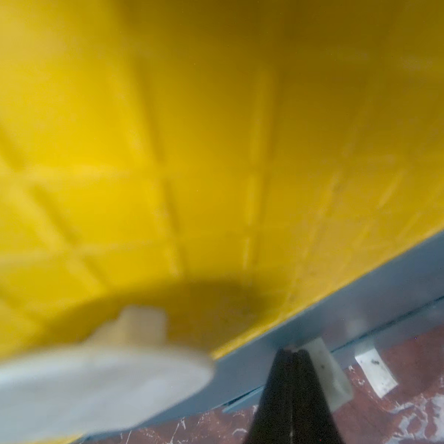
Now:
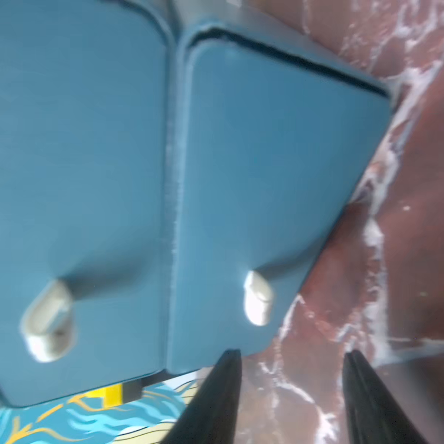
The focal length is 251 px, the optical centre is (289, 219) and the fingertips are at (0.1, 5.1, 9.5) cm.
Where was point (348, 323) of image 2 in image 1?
[411, 402]
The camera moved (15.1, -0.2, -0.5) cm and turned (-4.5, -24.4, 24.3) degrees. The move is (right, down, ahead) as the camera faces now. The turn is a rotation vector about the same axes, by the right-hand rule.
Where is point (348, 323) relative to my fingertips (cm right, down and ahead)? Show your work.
Same point in image 1: (411, 402)
Lens distortion: small
With the camera's turn undone = (411, 402) rotated by (4.5, 24.4, -24.3) degrees = (681, 333)
Parallax in x = 681 - 348 = 333 px
Pixels from centre = 681 - 289 = 392 px
Depth = (focal length * move right - pixels from centre * move ahead) / parallax = (251 * 15.1 - 392 * (-0.5)) / 333 = (3790.1 - (-196)) / 333 = 3986.1 / 333 = 12.0 cm
Right of the camera ~ 2.9 cm
Down from the camera ~ 4.7 cm
From the fingertips = (right, down, depth) - fingertips = (2.9, 4.7, 12.0) - (0.1, 5.1, 9.5) = (2.8, -0.4, 2.5) cm
Would closing now pinch that exact spot? no
